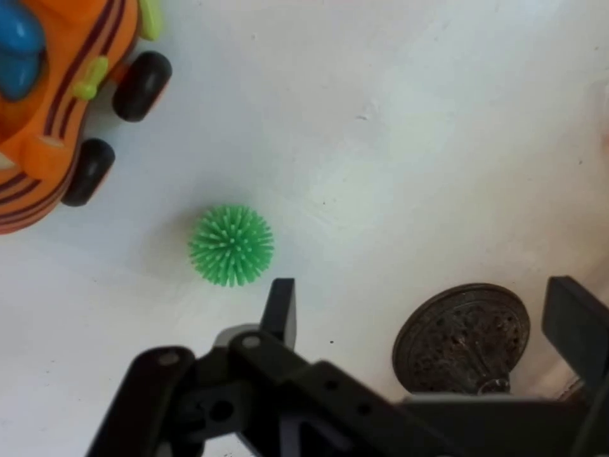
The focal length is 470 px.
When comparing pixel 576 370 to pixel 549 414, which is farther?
pixel 576 370

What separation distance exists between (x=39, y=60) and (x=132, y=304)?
131 mm

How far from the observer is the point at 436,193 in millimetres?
242

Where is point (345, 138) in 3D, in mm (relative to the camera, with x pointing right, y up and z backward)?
(20, 43, -220)

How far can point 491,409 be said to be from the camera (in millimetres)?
91

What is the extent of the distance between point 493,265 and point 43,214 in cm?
22.9

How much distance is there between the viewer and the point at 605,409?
80 mm

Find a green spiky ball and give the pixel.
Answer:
(232, 245)

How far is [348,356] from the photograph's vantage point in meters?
0.28

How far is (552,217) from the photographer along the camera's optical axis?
261 mm

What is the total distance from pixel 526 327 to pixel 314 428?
0.25 m

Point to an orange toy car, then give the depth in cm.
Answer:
[34,184], 15.1 cm

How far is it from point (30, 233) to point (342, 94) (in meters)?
0.15

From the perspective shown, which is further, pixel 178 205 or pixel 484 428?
pixel 178 205

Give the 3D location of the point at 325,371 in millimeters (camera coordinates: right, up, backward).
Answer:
(4, -30, -96)

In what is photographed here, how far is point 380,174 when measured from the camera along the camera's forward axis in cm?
23.2

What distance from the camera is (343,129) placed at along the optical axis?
0.717 feet

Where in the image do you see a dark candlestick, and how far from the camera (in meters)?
(463, 336), 0.279 meters

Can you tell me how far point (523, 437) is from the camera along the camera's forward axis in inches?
3.28

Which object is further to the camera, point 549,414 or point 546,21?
point 546,21
